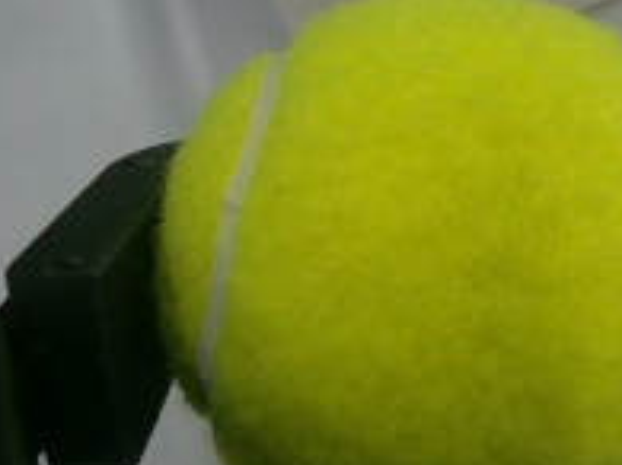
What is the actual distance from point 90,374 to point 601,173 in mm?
56

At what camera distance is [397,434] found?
0.205 feet

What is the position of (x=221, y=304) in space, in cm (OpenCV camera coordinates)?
(-0.8, 0.7, 6.9)

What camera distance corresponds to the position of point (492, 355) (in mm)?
61

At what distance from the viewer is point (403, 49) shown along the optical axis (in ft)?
0.229

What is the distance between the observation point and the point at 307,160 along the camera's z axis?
0.067m

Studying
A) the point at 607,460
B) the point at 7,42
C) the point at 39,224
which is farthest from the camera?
the point at 7,42

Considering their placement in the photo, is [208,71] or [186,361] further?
[208,71]

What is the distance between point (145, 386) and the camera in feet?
0.277

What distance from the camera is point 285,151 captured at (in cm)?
6.9

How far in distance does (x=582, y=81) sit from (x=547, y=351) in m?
0.027

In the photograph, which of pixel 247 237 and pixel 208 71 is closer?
pixel 247 237

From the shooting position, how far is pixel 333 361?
0.208 ft

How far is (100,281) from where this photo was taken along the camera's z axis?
73 millimetres

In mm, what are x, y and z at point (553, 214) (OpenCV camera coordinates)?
(22, -2, 61)

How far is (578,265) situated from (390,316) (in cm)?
1.8

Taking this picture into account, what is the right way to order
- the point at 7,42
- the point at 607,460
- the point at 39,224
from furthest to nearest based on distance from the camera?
the point at 7,42
the point at 39,224
the point at 607,460

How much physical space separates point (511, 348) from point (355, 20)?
0.039 meters

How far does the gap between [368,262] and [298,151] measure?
13 millimetres

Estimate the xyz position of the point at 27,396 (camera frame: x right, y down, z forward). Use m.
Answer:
(-0.029, 0.017, 0.077)

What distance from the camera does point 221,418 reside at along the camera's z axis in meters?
0.070

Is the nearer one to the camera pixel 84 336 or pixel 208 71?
pixel 84 336
